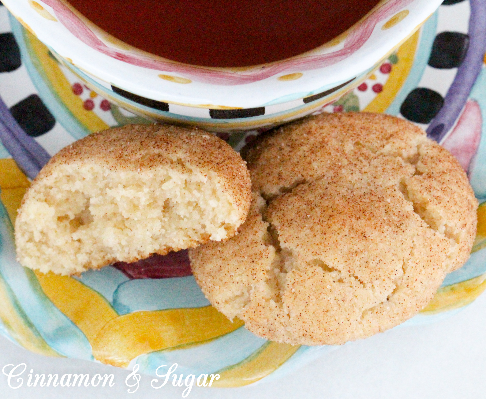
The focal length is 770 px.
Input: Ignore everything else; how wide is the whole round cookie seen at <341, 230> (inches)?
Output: About 2.8 in.
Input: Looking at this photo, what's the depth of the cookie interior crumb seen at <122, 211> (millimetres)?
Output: I'd say 184 mm.
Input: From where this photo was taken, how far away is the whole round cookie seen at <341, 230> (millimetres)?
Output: It's 187 mm away.
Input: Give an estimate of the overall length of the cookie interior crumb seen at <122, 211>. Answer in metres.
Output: Approximately 0.058 m.
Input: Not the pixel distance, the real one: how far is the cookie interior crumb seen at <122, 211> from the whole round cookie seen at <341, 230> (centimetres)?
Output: Looks like 5.3 cm.
